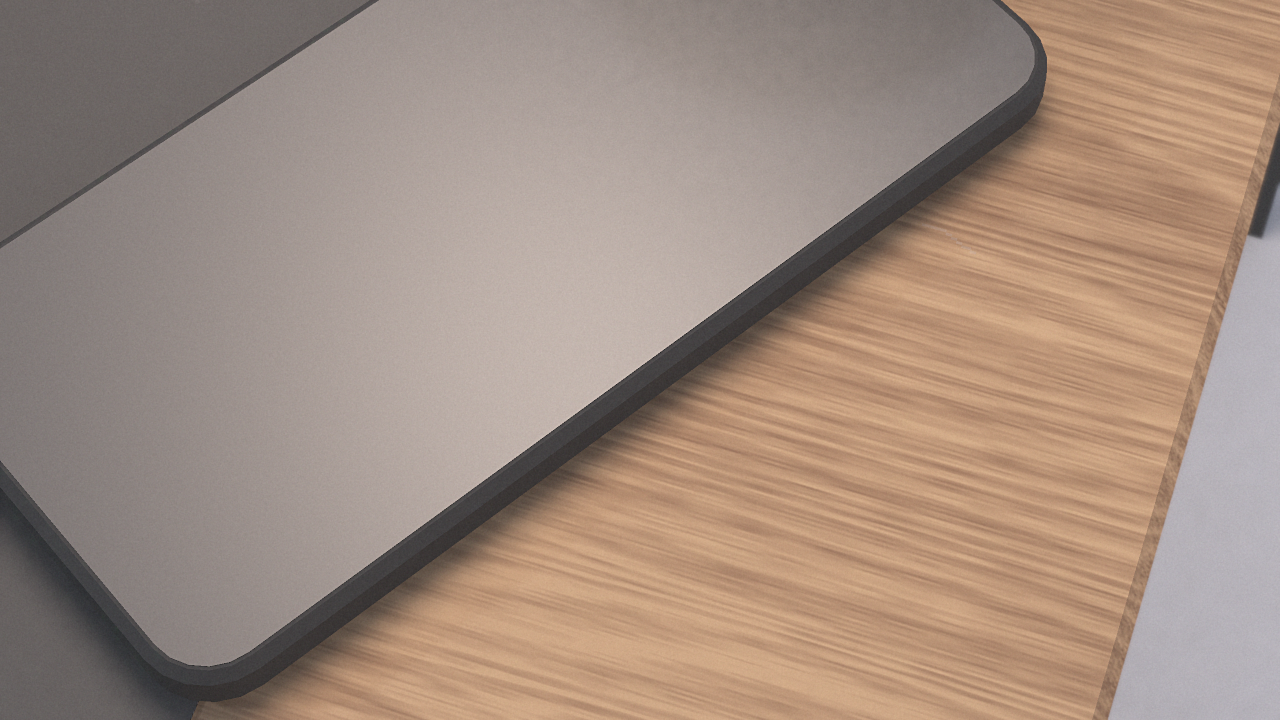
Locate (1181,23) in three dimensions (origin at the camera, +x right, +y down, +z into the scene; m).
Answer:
(0.080, -0.050, 0.458)

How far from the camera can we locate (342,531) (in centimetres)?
40.6

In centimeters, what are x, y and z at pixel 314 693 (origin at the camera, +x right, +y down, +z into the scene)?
(-4.3, 4.4, 40.4)

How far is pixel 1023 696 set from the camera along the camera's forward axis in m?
0.403

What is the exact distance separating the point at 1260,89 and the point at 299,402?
148mm

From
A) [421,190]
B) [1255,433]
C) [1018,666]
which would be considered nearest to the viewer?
[1018,666]

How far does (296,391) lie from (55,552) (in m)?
0.039

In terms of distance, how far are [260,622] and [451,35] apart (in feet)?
0.316

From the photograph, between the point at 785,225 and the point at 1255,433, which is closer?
the point at 785,225

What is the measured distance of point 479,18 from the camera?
448 millimetres

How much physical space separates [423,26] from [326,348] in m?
0.055

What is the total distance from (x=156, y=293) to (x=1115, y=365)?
0.133 meters

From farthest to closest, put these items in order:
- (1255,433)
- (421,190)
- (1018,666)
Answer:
(1255,433)
(421,190)
(1018,666)

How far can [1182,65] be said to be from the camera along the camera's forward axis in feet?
1.489

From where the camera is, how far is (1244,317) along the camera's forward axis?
1163 millimetres

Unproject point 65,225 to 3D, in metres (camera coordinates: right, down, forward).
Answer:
(-0.080, -0.019, 0.431)

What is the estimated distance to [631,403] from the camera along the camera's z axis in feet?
1.377

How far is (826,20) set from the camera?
448 mm

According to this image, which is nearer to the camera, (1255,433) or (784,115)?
(784,115)

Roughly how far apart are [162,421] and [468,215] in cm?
5.2

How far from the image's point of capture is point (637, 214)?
0.431 metres

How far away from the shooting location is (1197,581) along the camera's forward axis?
3.633 feet
